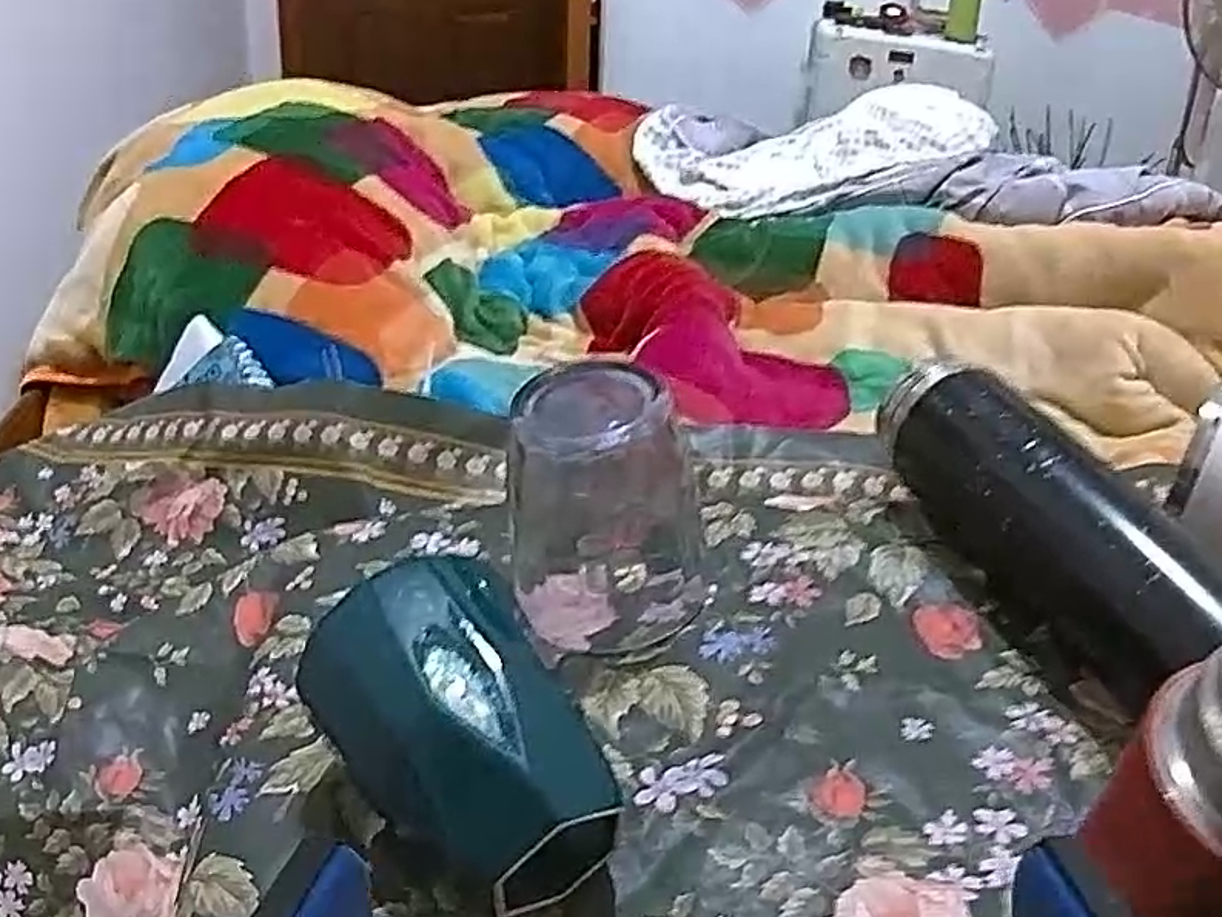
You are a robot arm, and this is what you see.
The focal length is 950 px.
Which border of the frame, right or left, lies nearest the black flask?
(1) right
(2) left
1
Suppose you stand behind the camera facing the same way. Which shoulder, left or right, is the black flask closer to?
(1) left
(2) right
2
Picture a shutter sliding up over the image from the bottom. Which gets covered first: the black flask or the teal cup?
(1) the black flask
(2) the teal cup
2
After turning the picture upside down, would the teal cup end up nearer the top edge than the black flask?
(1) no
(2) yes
2
